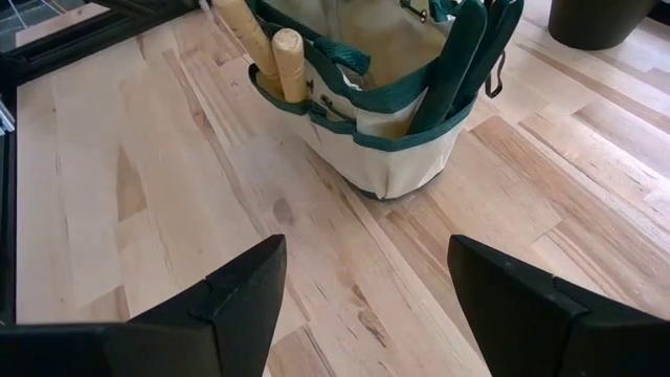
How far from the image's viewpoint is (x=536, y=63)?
0.384 meters

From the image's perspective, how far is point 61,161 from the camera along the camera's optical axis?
0.412 m

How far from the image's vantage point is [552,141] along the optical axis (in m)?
0.324

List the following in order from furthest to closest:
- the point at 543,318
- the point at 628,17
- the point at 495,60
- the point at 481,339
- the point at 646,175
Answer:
the point at 628,17 > the point at 646,175 > the point at 495,60 > the point at 481,339 > the point at 543,318

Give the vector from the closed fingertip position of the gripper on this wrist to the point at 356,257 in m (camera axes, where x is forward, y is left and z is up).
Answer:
(0.181, -0.002, -0.040)

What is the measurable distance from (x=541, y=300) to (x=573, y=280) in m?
0.238

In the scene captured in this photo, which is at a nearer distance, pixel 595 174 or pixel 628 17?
pixel 595 174

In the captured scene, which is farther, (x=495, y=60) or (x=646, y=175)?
(x=646, y=175)

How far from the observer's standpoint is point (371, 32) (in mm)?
289

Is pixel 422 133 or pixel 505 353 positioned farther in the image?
pixel 422 133

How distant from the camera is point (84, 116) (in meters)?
0.451

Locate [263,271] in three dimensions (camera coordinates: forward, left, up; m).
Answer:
(0.081, 0.019, -0.020)

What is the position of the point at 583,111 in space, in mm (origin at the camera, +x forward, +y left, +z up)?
(338, -244, 77)

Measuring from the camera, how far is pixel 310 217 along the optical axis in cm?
31.8

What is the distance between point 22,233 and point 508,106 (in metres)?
0.537

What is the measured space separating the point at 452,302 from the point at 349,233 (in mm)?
102

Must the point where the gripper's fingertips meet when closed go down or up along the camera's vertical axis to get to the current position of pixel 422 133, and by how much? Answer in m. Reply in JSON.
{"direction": "up", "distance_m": 0.054}

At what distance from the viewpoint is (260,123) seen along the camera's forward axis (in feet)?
1.300

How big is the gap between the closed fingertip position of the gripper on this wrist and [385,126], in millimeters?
124

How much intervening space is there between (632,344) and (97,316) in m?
0.370

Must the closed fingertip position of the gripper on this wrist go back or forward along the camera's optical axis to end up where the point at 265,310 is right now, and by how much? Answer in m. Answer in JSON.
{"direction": "back", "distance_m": 0.026}

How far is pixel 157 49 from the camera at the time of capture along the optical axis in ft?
1.675

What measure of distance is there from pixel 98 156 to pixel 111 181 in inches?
2.03

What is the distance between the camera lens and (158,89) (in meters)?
0.459

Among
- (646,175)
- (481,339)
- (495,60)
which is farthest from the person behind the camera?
(646,175)

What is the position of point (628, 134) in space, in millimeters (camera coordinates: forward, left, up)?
(316, -271, 51)

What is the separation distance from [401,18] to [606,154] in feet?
0.741
